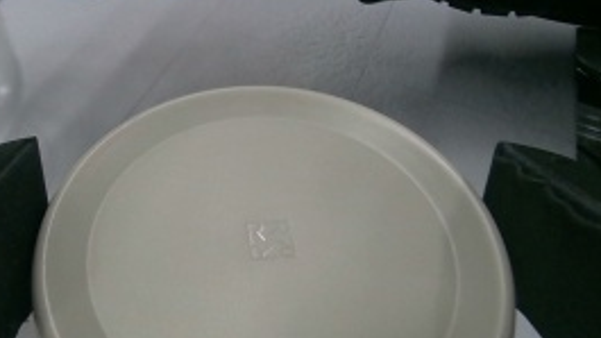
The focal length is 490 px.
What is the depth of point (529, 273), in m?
0.08
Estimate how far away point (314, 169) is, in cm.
8.6
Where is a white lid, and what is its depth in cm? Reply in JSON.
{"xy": [271, 277], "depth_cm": 7.5}
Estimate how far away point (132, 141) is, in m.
0.09
